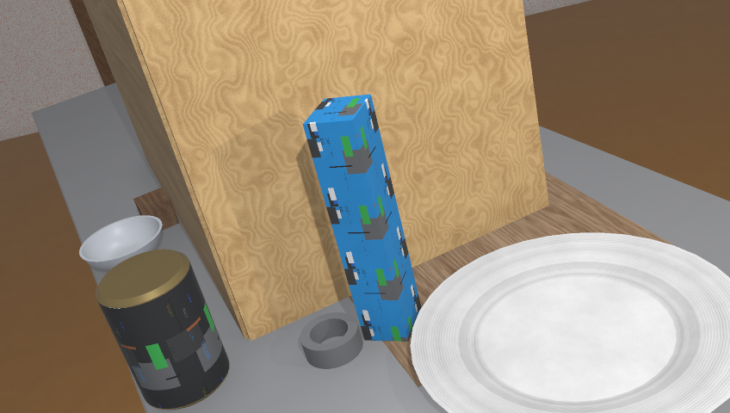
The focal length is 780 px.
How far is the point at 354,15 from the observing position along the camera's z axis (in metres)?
0.607

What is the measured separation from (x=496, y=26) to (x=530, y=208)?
186 mm

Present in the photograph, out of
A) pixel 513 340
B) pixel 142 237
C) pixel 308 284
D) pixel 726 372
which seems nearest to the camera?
pixel 726 372

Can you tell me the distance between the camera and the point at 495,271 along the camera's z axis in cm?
66.4

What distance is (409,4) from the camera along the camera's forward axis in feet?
2.045

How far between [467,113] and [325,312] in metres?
0.216

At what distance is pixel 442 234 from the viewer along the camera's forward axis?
0.720m

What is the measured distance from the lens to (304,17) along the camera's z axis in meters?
0.592

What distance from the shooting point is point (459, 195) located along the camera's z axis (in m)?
0.712

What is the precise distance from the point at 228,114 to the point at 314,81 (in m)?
0.073

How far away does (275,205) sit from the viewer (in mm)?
639

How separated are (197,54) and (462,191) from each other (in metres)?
0.273

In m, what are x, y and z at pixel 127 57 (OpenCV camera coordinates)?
(-0.199, -0.126, 0.654)

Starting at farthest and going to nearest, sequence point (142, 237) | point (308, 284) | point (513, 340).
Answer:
point (142, 237), point (308, 284), point (513, 340)

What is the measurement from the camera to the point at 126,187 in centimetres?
104.4

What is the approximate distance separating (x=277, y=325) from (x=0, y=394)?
1.745m

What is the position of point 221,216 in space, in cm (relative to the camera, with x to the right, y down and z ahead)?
(-11.5, 0.8, 62.3)

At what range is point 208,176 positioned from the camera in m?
0.606

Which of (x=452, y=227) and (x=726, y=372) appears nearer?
(x=726, y=372)

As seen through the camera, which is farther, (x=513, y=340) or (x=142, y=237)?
(x=142, y=237)

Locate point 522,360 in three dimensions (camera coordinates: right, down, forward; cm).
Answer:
(11.6, 11.4, 57.2)

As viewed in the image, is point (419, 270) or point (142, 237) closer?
point (419, 270)

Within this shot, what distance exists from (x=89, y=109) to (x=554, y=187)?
0.932m
